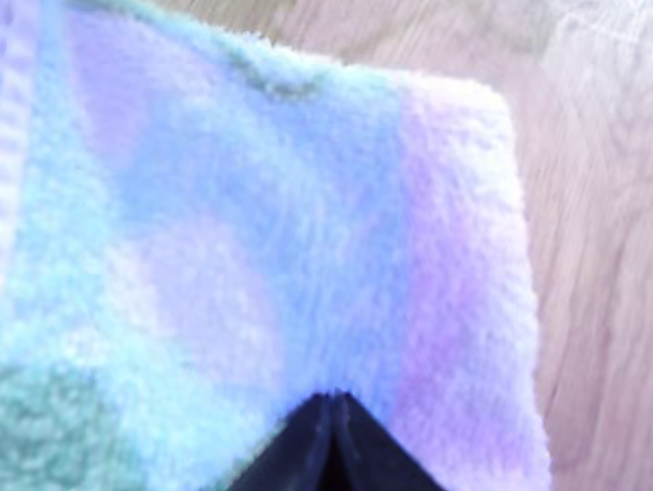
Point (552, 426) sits 15.7 centimeters from the camera.
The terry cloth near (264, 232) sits 14.6 centimeters from the camera.
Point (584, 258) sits 18.5 centimeters from the camera.
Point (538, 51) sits 22.2 centimeters from the camera.
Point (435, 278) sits 15.4 centimeters from the camera.
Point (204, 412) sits 12.3 centimeters from the camera.
